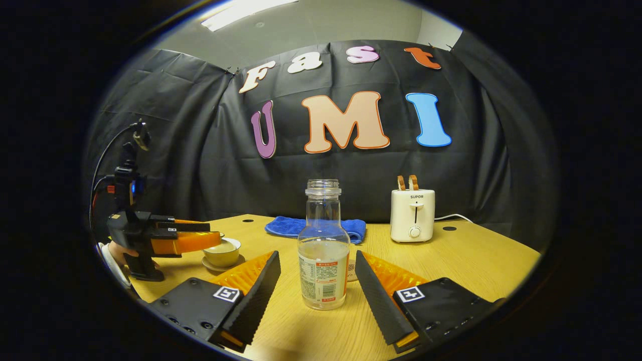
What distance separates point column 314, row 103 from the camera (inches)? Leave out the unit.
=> 27.2
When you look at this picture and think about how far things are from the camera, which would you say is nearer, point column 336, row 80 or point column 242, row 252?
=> point column 242, row 252
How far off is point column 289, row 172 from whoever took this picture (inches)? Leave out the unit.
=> 29.8
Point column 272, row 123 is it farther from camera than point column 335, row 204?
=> Yes.
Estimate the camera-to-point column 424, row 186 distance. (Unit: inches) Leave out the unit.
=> 21.3
